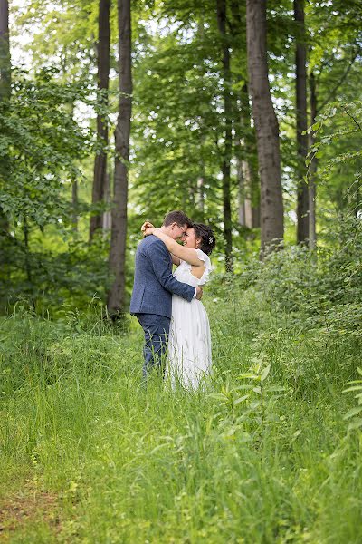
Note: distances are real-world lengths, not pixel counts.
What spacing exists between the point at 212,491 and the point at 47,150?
22.2 feet

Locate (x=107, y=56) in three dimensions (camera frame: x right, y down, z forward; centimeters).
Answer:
(-174, -506, 1684)

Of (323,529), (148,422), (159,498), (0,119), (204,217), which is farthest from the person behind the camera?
(204,217)

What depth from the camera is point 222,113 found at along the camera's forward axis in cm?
1714

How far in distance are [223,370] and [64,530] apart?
2622mm

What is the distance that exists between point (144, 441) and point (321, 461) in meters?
1.30

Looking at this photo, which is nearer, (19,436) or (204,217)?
(19,436)

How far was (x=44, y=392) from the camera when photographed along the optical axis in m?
6.26

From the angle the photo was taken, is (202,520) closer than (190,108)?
Yes

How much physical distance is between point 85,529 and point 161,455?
65cm

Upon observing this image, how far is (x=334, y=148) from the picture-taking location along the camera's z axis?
2303 centimetres

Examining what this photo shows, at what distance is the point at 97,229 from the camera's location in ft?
55.1

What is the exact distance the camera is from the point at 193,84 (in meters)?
17.0

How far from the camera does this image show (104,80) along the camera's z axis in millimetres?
16719

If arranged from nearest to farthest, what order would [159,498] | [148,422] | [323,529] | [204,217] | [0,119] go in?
[323,529] < [159,498] < [148,422] < [0,119] < [204,217]

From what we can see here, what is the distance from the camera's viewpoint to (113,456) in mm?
4762

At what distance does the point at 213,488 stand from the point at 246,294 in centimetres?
599

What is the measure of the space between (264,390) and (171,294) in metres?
2.37

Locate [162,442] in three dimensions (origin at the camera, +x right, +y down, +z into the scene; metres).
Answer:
(-0.12, 1.13, 4.73)

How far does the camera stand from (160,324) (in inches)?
265

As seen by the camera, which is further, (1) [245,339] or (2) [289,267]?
(2) [289,267]

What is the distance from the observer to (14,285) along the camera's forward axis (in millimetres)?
14109

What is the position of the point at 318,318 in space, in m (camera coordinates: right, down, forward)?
(1.30, 0.44, 6.81)
